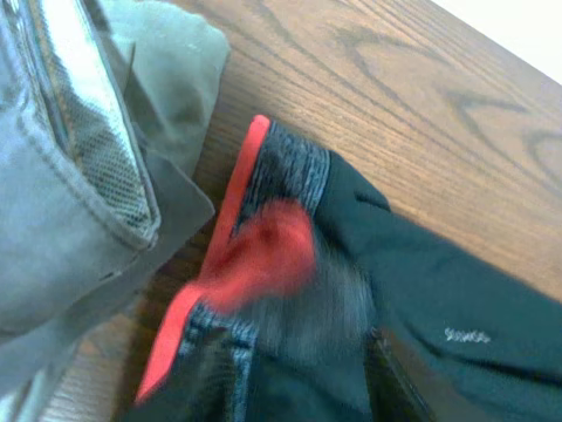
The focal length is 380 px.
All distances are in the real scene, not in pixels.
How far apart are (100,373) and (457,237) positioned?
24.5 cm

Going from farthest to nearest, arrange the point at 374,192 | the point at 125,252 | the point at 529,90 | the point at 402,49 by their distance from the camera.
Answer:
the point at 529,90
the point at 402,49
the point at 374,192
the point at 125,252

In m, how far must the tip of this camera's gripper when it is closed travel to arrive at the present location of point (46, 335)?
0.077

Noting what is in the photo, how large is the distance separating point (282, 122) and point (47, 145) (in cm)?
17.7

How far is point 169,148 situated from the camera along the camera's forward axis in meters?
0.201

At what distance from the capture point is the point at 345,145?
0.868 feet

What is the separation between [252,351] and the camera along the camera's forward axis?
198mm

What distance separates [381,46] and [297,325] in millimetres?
230

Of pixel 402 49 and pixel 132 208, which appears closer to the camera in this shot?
pixel 132 208

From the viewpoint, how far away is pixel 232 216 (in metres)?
0.212

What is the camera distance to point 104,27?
19.8 centimetres

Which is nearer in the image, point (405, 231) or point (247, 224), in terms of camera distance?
point (247, 224)

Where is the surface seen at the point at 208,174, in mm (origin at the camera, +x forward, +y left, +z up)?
(223, 41, 21)

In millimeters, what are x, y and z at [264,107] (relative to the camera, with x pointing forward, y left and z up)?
(248, 11, 67)

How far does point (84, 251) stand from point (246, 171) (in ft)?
0.440

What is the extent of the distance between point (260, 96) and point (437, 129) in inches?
5.92

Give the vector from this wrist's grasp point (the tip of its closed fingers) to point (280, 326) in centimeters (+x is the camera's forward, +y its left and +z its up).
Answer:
(10.8, 0.4, -2.8)

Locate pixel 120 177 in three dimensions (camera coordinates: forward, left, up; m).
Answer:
(0.123, 0.051, 0.011)

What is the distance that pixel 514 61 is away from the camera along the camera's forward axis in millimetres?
370

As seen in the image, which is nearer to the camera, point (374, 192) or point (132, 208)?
point (132, 208)

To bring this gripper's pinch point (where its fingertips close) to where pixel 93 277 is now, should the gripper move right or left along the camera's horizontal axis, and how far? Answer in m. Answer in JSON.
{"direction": "left", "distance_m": 0.049}

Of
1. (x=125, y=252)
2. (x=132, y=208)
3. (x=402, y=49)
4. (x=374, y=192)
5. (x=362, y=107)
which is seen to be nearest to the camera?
(x=125, y=252)

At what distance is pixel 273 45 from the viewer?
264 mm

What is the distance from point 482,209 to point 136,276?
27.1 centimetres

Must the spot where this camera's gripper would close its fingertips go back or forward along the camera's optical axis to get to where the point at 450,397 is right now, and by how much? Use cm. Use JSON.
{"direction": "back", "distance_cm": 3.6}

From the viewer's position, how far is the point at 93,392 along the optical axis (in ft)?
0.575

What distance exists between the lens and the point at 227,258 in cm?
20.4
